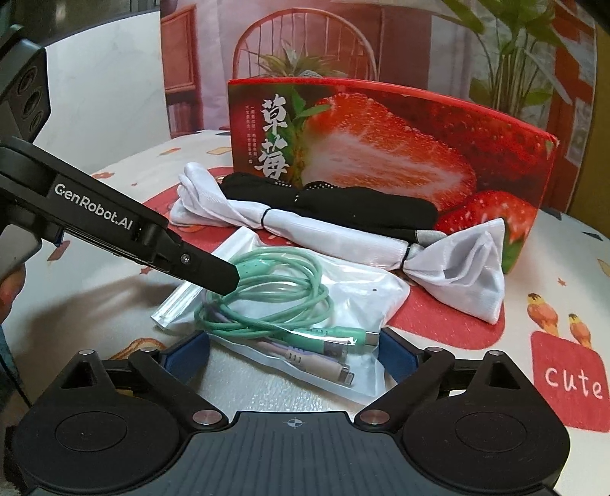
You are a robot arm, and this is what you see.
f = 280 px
[request] Please determine how far apart the white tied cloth at (343, 237) and the red strawberry box at (381, 152) are.
(A) 0.080 metres
(B) 0.038 metres
[reply] A
[request] Please determine how far apart the spot at (269, 237) and the spot at (306, 402) are.
(A) 0.147 metres
(B) 0.281 metres
(C) 0.077 metres
(D) 0.538 metres
[reply] A
[request] Please determine how far apart the spot at (175, 425) and the spot at (522, 149) are.
(A) 0.249 metres
(B) 0.142 metres
(C) 0.437 metres
[reply] A
[request] Please determine how far apart the spot at (390, 219) and the spot at (177, 396) are.
(A) 0.270 metres
(B) 0.188 metres
[reply] B
[request] What's the z-distance of the red strawberry box at (381, 152) from the camera?
(A) 0.929 metres
(B) 0.215 metres
(C) 0.447 metres
(D) 0.103 metres
[reply] B
[request] The spot at (283, 392) or the spot at (175, 425): which one is nearer the camera?
(A) the spot at (283, 392)
(B) the spot at (175, 425)
[reply] B
[request] How far away from the viewer does the white tied cloth at (343, 237) sit?
(A) 0.127 metres
(B) 0.355 metres
(C) 0.591 metres
(D) 0.212 metres
[reply] D
[request] Next: the spot at (390, 219) or the spot at (269, 237), which is closer to the camera?
(A) the spot at (269, 237)
(B) the spot at (390, 219)
[reply] B
